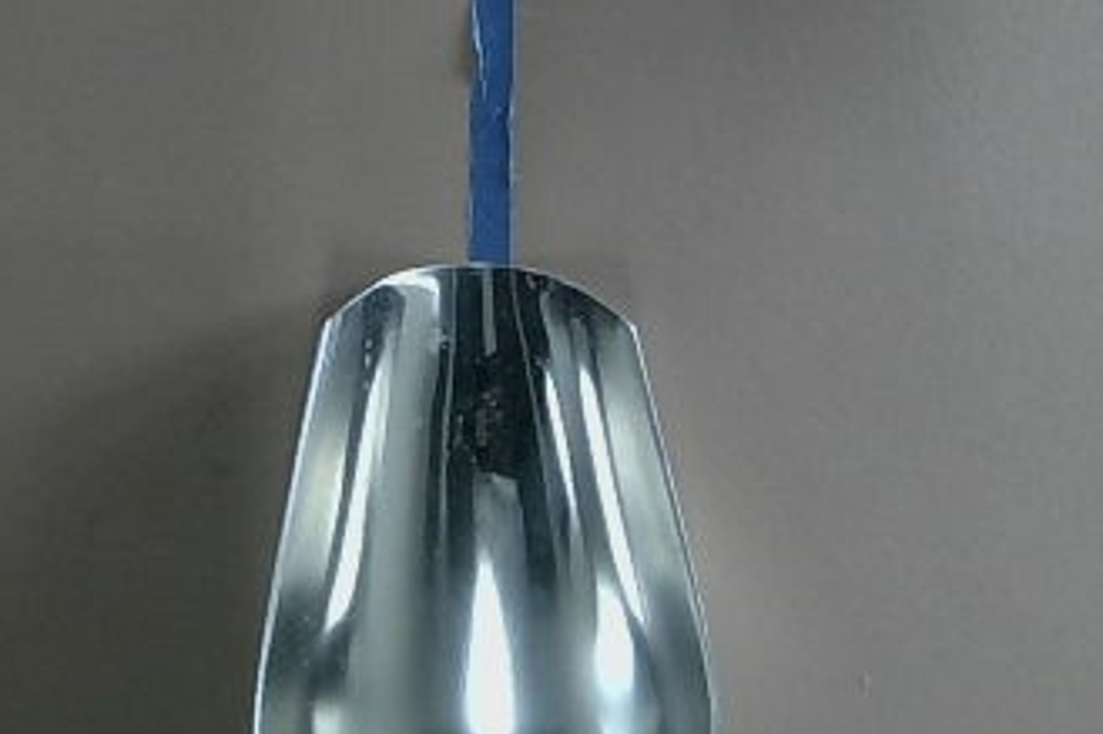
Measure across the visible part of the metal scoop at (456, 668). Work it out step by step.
Actual size ≈ 9.4 cm
Endpoints: (263, 668), (705, 668)
Size in the image = 705 - 263 = 442 px
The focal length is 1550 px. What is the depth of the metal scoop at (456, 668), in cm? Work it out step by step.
Depth = focal length * actual size / size in the image = 1550 * 9.4 / 442 = 33.0 cm
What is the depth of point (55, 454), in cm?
36.5
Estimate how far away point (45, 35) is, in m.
0.363
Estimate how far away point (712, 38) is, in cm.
35.9
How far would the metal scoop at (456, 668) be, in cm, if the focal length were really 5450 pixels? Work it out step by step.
Depth = focal length * actual size / size in the image = 5450 * 9.4 / 442 = 115.9 cm
